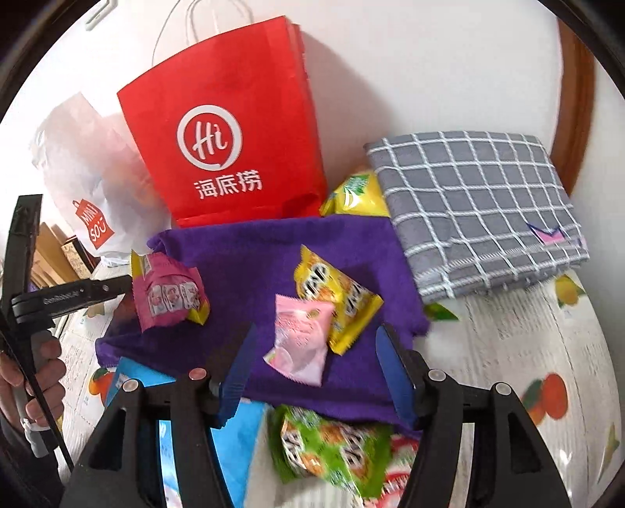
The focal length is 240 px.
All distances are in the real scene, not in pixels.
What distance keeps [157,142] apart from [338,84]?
24.7 cm

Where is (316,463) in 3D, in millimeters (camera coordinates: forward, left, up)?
(105, 1, -114)

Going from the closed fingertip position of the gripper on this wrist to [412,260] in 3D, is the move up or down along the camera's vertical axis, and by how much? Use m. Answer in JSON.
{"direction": "up", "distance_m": 0.042}

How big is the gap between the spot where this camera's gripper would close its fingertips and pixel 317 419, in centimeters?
6.1

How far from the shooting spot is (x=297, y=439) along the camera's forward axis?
11.8 centimetres

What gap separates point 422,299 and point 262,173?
0.21 meters

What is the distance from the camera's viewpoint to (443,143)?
0.880 feet

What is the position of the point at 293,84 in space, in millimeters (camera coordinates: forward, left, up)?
(183, 22, 174)

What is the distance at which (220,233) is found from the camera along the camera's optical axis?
0.30 meters

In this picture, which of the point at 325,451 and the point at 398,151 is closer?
the point at 325,451

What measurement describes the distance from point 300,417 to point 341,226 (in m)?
0.20

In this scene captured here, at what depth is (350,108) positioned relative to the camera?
28.4 centimetres

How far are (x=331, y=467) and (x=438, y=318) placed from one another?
6.35 inches

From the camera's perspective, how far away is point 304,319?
185 mm

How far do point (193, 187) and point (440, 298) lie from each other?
12.28 inches

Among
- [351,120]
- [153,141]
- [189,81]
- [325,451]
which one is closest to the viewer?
[325,451]

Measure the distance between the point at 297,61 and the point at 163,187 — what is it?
0.23 metres

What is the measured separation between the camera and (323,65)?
238mm

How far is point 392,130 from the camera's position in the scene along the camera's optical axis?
301 mm

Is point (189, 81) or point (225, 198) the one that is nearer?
point (189, 81)

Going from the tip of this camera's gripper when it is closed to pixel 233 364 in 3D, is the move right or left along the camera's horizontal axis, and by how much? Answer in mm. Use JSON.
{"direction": "left", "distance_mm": 31}

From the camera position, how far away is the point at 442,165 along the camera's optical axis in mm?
265

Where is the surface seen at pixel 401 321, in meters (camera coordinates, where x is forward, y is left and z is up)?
(0.176, -0.066, -0.043)

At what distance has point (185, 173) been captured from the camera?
0.26 m

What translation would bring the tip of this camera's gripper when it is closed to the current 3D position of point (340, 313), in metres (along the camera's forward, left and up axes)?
(0.065, -0.017, -0.003)

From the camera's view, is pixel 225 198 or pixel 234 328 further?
pixel 225 198

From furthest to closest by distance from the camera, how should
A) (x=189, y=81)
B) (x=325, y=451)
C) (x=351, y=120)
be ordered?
(x=351, y=120), (x=189, y=81), (x=325, y=451)
